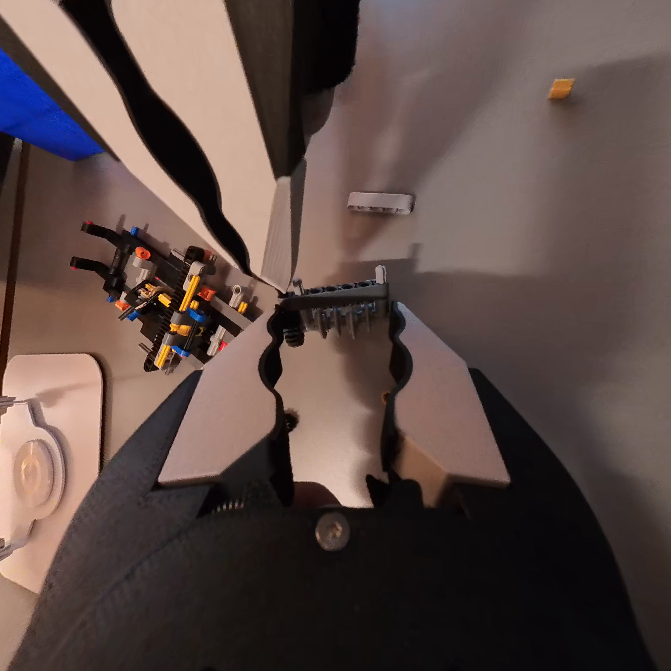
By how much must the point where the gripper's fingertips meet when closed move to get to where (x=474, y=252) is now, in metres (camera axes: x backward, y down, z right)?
(-0.002, -0.030, 0.075)

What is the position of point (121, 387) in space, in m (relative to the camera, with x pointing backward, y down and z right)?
(-0.248, 0.046, -0.189)

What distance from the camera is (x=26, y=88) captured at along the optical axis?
19.7cm

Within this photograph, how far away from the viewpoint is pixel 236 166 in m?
0.072

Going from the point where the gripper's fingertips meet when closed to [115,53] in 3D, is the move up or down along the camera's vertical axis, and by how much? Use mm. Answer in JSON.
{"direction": "up", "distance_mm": 48}

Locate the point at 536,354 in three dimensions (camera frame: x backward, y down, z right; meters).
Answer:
(-0.140, 0.009, 0.100)

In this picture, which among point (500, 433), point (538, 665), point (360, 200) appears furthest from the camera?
point (360, 200)

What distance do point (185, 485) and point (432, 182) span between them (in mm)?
181

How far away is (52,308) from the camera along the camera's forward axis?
292 millimetres

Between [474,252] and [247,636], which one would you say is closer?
[247,636]

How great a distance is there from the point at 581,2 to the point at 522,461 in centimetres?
22.5

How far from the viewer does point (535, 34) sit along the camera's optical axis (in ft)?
0.485

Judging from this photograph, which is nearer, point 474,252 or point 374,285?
point 374,285

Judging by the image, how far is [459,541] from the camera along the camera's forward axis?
0.157ft

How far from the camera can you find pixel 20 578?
27.8 cm

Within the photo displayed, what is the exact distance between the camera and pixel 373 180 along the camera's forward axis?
17.6 cm

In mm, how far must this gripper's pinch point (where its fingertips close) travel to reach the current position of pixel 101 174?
295

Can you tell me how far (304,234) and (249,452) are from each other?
0.158m

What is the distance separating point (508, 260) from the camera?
0.147 meters

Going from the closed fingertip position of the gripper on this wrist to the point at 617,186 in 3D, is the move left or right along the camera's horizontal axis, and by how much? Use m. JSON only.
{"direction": "right", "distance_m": 0.132}

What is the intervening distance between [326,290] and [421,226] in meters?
0.072

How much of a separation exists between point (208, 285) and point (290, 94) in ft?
0.616

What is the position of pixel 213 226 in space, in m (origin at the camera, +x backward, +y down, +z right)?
(-0.100, -0.039, -0.043)

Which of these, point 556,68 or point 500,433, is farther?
point 556,68

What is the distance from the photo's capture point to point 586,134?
0.451ft

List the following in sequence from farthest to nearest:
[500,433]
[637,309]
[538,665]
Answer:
1. [637,309]
2. [500,433]
3. [538,665]

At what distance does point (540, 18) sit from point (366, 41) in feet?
0.319
